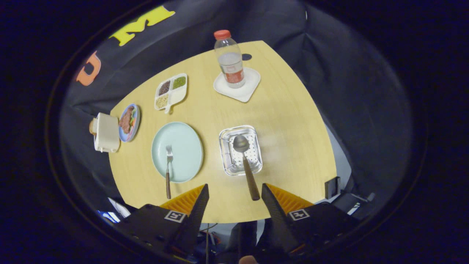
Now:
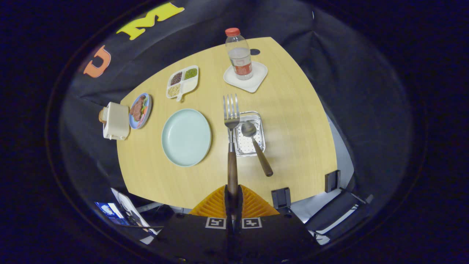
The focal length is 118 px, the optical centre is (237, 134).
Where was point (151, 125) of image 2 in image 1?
[140, 138]
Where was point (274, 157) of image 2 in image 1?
[271, 170]
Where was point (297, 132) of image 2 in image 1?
[294, 142]
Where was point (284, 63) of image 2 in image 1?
[277, 68]
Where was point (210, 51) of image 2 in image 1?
[200, 57]
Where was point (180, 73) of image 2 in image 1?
[168, 82]
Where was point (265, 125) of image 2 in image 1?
[260, 137]
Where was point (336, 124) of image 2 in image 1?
[330, 128]
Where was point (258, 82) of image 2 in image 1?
[251, 90]
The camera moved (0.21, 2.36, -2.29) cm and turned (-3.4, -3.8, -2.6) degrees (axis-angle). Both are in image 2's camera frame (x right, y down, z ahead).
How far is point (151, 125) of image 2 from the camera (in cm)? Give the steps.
Same point in image 1: (140, 138)
Lens distortion: too large to triangulate
Depth by eye ≈ 42.8 cm
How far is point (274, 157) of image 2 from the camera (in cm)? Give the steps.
Same point in image 1: (271, 170)
Lens distortion: too large to triangulate
Depth by eye ≈ 30.7 cm
